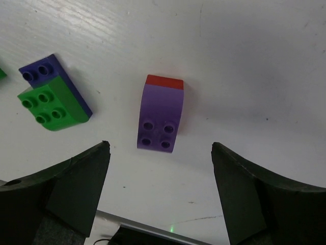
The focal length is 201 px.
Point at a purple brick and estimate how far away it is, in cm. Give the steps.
Pixel: (160, 115)
Endpoints: (155, 149), (164, 87)
Span in pixels = sqrt((164 - 155)^2 + (149 - 87)^2) = 63 px
Physical span ≈ 5.2 cm
Depth = focal length * physical span / span in pixels = 201 * 5.2 / 63 = 16.6 cm
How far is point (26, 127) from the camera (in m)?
0.213
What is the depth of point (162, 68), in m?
0.170
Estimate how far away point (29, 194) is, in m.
0.063
